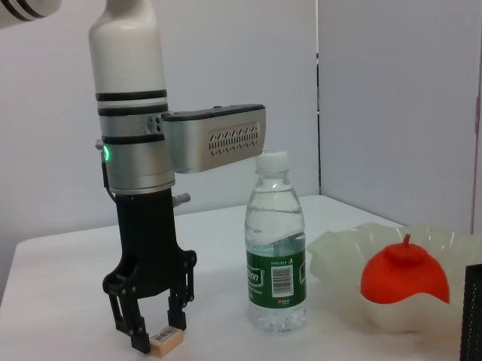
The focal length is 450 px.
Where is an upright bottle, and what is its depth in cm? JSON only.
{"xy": [276, 249], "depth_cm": 42.9}
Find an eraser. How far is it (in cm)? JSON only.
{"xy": [166, 341], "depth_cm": 43.0}
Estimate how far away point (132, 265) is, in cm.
39.0
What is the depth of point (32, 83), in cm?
77.5
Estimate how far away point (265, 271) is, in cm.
43.5
